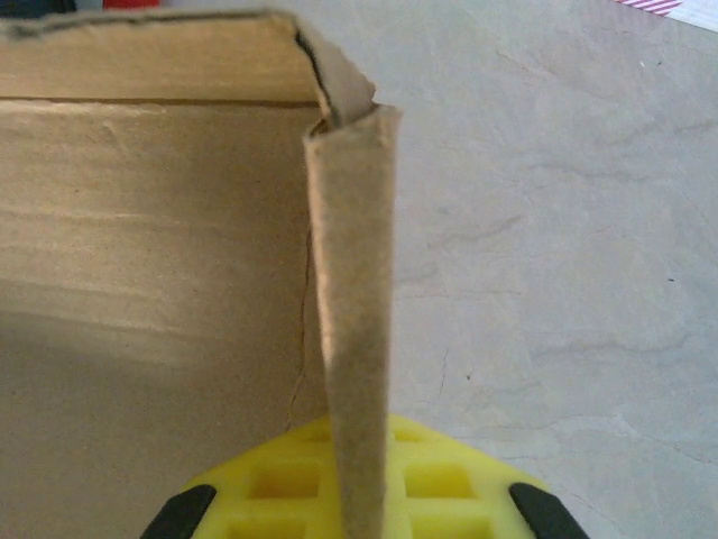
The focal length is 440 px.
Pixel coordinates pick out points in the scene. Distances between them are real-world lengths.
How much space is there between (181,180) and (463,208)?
0.971ft

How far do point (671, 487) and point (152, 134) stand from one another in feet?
1.68

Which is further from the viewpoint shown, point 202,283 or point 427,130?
point 427,130

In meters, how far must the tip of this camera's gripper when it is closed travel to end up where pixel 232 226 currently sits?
0.08

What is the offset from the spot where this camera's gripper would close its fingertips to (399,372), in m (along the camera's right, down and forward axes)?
(0.037, 0.049, 0.275)

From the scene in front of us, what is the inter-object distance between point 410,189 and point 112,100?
0.908 ft

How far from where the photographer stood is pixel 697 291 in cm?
43.3

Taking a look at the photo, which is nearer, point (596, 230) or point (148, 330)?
point (148, 330)

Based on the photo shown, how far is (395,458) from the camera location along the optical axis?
0.232 feet

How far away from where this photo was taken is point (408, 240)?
380 millimetres

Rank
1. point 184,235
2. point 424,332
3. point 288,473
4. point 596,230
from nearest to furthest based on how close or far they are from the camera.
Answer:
point 288,473, point 184,235, point 424,332, point 596,230

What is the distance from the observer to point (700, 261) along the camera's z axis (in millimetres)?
437

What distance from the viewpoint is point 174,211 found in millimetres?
144

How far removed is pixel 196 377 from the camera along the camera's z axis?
0.15 m

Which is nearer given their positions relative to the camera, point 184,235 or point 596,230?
point 184,235

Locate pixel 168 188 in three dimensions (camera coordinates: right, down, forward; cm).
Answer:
(-6.0, -2.7, 14.2)

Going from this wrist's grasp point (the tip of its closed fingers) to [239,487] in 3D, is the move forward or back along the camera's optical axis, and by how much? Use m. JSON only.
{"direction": "back", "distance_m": 0.029}

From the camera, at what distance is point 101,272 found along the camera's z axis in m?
0.15

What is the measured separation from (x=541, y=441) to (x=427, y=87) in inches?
13.07

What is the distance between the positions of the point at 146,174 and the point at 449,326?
29.2 cm

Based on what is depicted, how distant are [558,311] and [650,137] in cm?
20.7

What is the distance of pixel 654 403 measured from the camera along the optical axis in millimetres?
412

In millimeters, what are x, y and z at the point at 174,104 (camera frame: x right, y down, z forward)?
(-56, -52, 136)

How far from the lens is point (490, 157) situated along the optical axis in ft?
1.32

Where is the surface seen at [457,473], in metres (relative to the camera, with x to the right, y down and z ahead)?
(0.017, 0.032, 0.070)

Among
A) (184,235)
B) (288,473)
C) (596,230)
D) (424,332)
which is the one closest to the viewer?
(288,473)

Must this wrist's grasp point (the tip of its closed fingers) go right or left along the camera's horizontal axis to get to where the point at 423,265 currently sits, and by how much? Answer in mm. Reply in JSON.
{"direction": "right", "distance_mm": 58}
